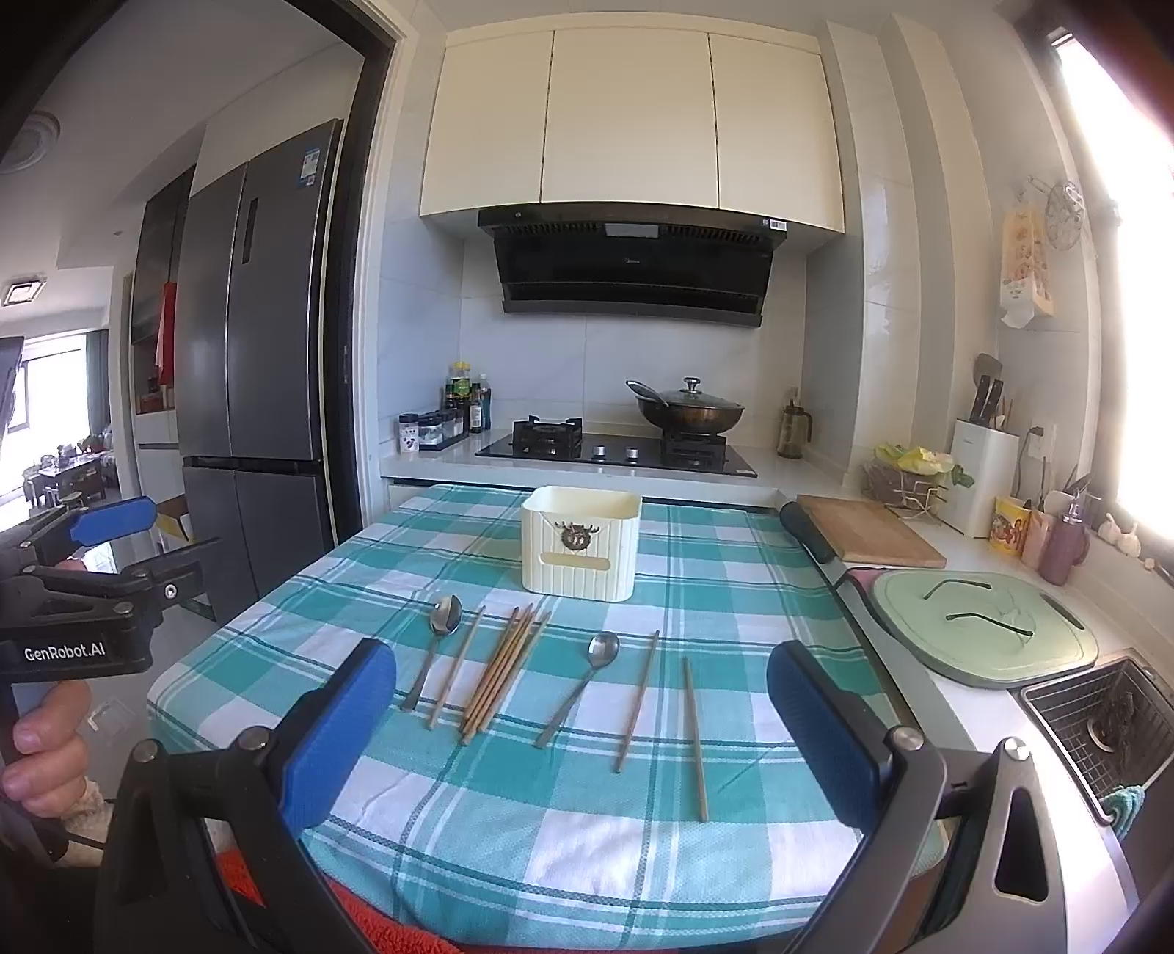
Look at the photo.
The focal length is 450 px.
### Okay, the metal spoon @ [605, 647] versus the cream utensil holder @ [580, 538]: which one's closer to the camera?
Should be the metal spoon.

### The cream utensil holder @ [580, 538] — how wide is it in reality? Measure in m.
That'd be about 0.157 m.

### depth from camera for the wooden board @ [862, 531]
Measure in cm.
About 68.6 cm from the camera.

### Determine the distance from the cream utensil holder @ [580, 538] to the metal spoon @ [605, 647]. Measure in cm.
About 16.0 cm.

